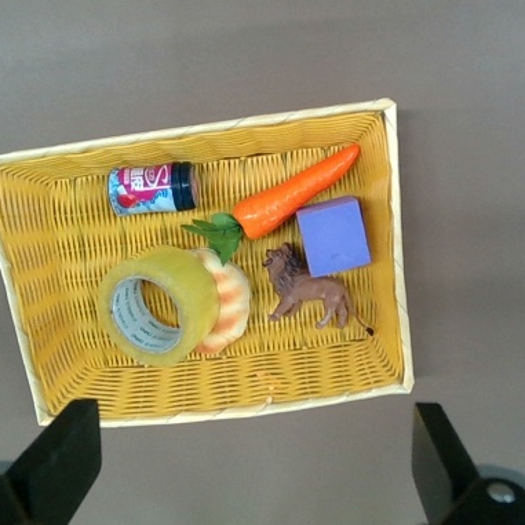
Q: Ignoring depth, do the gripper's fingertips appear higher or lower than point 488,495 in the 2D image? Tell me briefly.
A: The gripper's fingertips are higher in the 2D image.
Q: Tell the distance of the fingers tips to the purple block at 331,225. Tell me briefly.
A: Around 34.9 centimeters to the purple block at 331,225.
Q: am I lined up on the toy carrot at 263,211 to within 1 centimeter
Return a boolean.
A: False
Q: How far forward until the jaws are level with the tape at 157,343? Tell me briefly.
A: 36.7 centimeters in the pointing direction.
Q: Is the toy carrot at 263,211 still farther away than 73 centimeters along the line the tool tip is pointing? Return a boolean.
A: False
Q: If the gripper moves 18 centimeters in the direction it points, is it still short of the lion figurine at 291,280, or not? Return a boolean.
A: True
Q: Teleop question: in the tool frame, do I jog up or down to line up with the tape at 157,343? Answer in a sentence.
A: In the gripper's frame, the vertical direction toward the tape at 157,343 is down.
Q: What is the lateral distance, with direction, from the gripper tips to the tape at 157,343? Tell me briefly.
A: From here, 12.7 centimeters to the left.
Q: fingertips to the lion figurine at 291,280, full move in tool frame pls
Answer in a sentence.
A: Go 0.9 centimeters to the right, 4.5 centimeters down and 37.9 centimeters forward.
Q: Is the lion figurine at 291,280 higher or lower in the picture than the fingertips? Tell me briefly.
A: In the picture, the lion figurine at 291,280 appears higher than the fingertips.
